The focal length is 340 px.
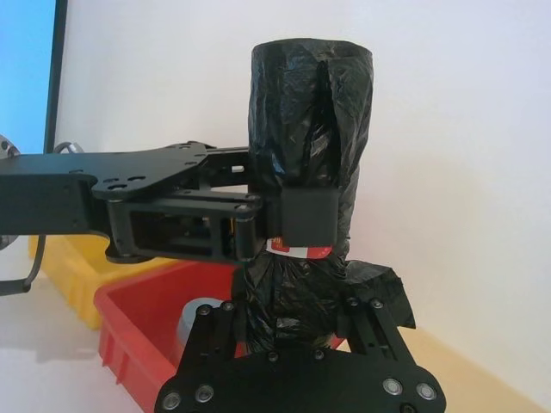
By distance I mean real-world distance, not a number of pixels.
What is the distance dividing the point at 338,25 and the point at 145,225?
1.201ft

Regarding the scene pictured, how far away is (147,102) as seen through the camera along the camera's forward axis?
0.602 metres

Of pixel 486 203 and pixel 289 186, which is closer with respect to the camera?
pixel 289 186

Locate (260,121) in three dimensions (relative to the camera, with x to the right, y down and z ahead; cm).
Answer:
(-0.6, -2.8, 11.3)

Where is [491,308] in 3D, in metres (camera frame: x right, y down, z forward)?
(0.215, 0.102, 0.336)

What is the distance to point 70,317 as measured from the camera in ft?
1.106

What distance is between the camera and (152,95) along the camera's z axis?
0.591 meters

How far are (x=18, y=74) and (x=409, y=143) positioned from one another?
2.730ft

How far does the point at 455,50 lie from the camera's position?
320 mm

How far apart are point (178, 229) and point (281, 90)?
0.178 feet

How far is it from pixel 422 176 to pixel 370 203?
64 millimetres

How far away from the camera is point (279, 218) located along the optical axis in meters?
0.119

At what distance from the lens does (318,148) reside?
0.109 m

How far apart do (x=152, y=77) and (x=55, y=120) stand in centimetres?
39.0

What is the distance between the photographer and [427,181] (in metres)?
0.354

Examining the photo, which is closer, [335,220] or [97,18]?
[335,220]

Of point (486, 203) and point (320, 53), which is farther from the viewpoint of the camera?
point (486, 203)

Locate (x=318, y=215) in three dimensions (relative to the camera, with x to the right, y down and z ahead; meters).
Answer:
(0.014, 0.003, 0.115)

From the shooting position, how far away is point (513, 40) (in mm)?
294

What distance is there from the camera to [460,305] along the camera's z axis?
0.352 metres

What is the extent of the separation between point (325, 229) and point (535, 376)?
34.4 cm

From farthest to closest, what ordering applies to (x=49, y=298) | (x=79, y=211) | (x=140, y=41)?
(x=140, y=41) > (x=49, y=298) > (x=79, y=211)

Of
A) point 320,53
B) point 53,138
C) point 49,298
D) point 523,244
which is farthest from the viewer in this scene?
point 53,138
